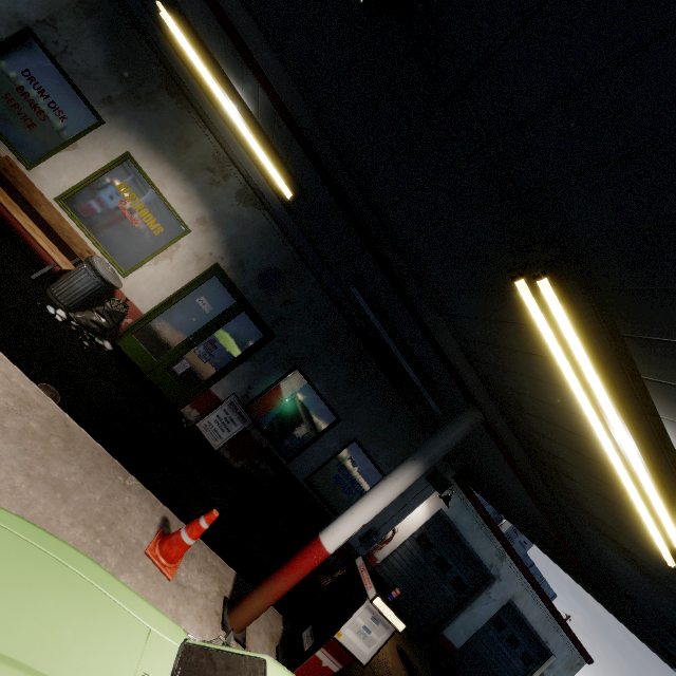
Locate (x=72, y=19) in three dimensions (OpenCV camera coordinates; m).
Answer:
(-4.59, -5.51, 5.84)

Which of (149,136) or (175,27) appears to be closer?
(175,27)

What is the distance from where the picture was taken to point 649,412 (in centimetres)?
220

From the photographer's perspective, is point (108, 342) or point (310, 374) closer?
point (108, 342)

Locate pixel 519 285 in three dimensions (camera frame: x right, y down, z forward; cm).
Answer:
(113, -33, 211)

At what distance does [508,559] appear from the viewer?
11.0 m

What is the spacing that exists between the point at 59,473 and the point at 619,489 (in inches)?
210

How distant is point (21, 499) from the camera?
2.82m

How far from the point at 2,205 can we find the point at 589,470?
29.2 ft

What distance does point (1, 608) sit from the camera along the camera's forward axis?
1.56 metres

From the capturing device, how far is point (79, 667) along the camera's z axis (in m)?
1.65

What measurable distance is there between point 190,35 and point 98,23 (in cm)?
299

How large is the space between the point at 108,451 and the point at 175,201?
468 centimetres

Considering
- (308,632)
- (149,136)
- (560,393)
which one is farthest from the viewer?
(149,136)

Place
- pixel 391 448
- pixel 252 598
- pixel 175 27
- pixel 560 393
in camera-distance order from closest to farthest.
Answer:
pixel 560 393 < pixel 252 598 < pixel 175 27 < pixel 391 448

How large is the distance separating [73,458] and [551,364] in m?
4.73

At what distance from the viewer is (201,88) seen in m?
6.23

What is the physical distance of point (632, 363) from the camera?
205 centimetres

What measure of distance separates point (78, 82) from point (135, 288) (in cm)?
366

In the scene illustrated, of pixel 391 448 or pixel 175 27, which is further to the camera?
pixel 391 448

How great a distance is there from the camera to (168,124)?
21.0 feet

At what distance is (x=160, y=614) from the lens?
7.36ft

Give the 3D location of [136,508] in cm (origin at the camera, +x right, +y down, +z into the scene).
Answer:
(-231, 196, 388)
